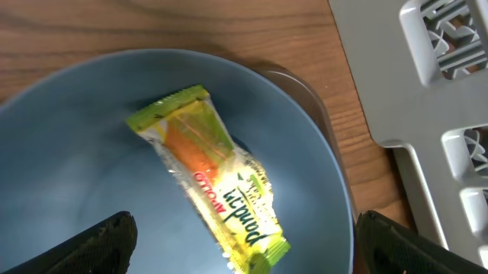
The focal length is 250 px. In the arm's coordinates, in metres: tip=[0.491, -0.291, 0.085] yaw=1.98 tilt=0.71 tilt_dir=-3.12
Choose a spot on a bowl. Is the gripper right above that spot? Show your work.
Bowl: pixel (84, 172)
Where the gripper would land: (211, 209)
Gap right in the picture ≈ -0.077 m
Gap up in the picture ≈ 0.023 m
Picture right, in the arm's axes = (cos(yaw), sin(yaw)) = (cos(1.98), sin(1.98)) = (-0.398, 0.917)
Picture up, in the arm's axes = (-sin(yaw), cos(yaw)) = (-0.917, -0.398)
Move = gap right * picture right + gap up * picture up = -0.077 * (-0.398, 0.917) + 0.023 * (-0.917, -0.398) = (0.010, -0.080) m
Goal = tip + move = (0.491, -0.291) + (0.010, -0.080) = (0.501, -0.371) m
Distance to move = sqrt(0.010^2 + (-0.080)^2) = 0.081 m
Lined up (within 0.02 m)? 0.081 >= 0.02, so no
